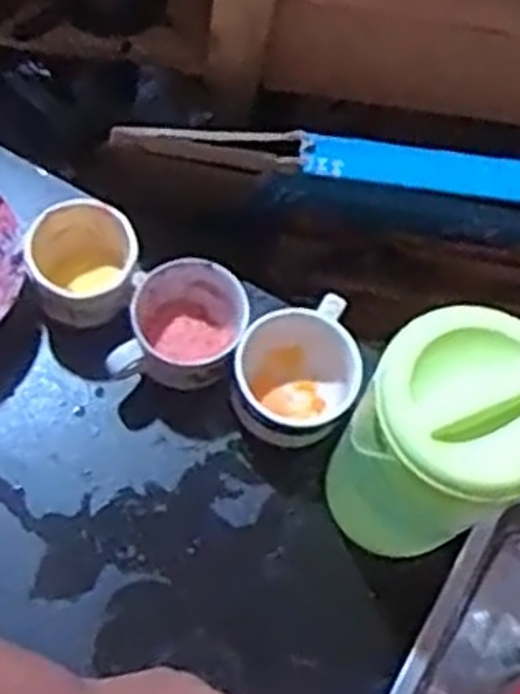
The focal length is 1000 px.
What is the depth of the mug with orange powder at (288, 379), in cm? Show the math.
Edges: (294, 307), (294, 448)
True size ≈ 10.3 cm
Apparent size = 448 - 307 = 141 px
Depth = focal length * true size / apparent size = 1000 * 10.3 / 141 = 73.0 cm
